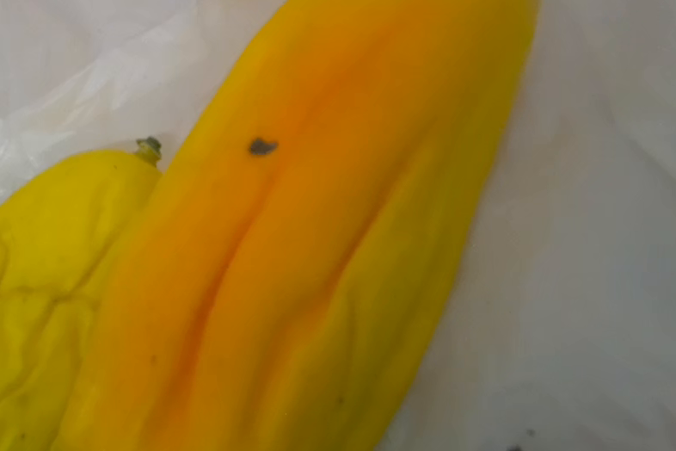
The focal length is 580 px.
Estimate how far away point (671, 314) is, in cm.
10.1
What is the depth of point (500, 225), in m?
0.12
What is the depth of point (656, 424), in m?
0.09
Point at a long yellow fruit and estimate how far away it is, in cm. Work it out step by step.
Pixel: (288, 258)
Edges: (156, 190), (440, 315)
Span in the image = √((440 - 156)² + (315 - 190)²) = 310 px
Real span ≈ 5.8 cm
Depth = focal length × real span / span in the image = 580 × 5.8 / 310 = 10.9 cm
